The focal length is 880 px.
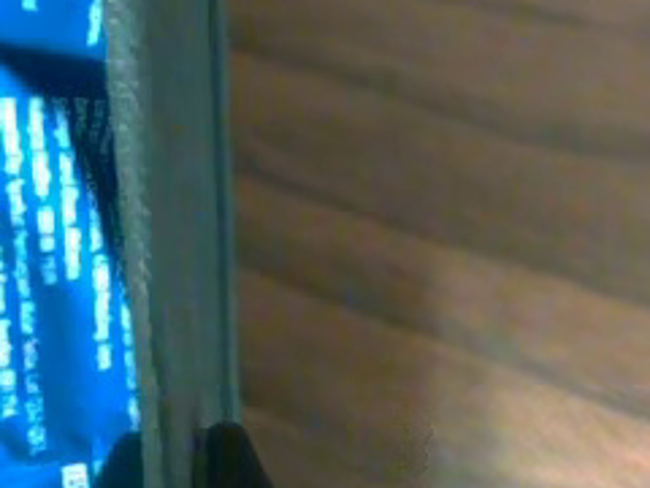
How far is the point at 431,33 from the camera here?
0.430 feet

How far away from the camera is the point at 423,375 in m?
0.137

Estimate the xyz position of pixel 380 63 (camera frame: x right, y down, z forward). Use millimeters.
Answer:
(8, -27, 132)

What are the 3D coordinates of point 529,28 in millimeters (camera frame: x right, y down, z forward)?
(28, -31, 130)

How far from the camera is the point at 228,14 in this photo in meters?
0.131

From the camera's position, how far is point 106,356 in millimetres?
107

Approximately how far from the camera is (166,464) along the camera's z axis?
0.073 meters

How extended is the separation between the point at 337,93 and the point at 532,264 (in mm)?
37

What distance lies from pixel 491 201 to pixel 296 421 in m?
0.044

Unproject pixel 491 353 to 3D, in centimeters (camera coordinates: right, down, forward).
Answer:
(2.3, 1.6, 13.6)

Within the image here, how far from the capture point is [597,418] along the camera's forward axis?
13.6 cm

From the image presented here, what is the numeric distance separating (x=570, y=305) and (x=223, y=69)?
60mm

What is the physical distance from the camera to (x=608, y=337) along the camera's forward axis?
0.135 metres

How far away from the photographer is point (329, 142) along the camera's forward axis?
13.4cm

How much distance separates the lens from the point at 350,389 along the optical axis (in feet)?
0.452
